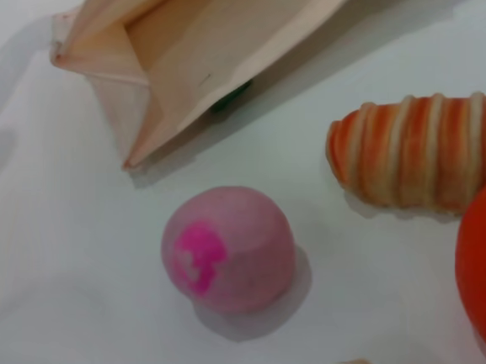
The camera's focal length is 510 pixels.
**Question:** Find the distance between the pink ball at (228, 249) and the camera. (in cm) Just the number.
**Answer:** 22.2

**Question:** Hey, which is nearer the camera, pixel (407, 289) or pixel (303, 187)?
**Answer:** pixel (407, 289)

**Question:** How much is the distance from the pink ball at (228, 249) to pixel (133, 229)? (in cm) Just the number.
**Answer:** 11.7

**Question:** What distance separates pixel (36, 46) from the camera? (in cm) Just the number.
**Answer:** 55.9

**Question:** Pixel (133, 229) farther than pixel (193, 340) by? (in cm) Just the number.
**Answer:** 6.7

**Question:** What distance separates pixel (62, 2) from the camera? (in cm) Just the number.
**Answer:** 62.2

